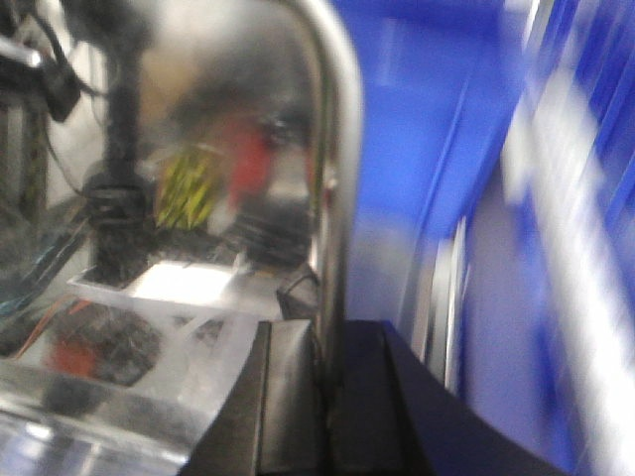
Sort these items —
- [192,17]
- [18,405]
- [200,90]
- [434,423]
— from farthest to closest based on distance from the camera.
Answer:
[18,405] → [200,90] → [192,17] → [434,423]

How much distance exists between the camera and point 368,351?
10.0cm

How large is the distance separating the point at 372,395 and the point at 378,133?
344 mm

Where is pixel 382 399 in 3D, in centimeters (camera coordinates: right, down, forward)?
(1.2, 3.2, 8.7)

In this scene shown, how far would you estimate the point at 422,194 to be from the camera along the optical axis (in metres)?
0.444

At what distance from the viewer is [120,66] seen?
32.7cm

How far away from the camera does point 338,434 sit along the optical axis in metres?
0.081

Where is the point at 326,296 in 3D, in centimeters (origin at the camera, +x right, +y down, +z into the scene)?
(0.2, 1.6, 10.2)

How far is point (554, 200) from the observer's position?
0.431 metres

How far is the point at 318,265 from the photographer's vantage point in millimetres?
102

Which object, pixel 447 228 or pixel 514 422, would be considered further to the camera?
pixel 447 228

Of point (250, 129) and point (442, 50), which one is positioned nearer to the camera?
point (250, 129)

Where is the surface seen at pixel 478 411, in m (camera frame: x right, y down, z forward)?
(0.109, 0.128, 0.330)

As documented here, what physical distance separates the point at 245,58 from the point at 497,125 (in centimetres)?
27.4

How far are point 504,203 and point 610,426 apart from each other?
0.690 feet

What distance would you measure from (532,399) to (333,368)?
0.287m

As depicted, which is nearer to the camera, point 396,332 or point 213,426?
point 213,426

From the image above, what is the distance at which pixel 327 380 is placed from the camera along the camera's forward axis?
0.094 metres

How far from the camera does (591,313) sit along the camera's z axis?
35.6 centimetres

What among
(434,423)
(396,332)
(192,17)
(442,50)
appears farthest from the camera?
(442,50)

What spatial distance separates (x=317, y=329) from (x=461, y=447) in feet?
0.131

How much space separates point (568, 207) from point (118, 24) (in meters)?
0.385

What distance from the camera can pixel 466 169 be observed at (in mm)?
418
